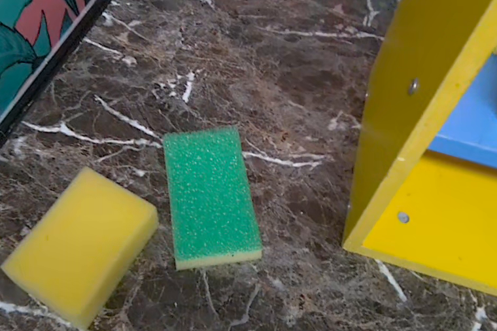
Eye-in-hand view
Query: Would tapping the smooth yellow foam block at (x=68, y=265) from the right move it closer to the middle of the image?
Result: No.
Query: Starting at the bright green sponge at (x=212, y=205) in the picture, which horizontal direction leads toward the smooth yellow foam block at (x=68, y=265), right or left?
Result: Left.
